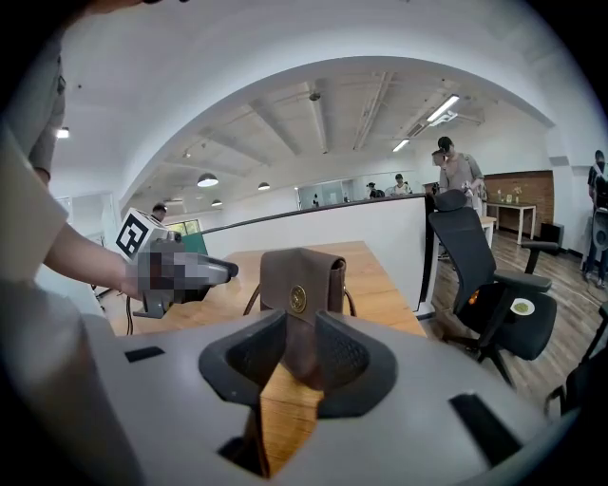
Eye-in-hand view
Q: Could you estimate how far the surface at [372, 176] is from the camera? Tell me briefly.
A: Close to 18.4 feet.
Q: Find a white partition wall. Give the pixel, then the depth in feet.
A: [313, 233], 3.2 feet
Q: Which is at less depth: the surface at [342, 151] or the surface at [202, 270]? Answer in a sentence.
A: I'd say the surface at [202, 270].
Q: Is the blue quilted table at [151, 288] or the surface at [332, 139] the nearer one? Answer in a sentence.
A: I can't spot any blue quilted table.
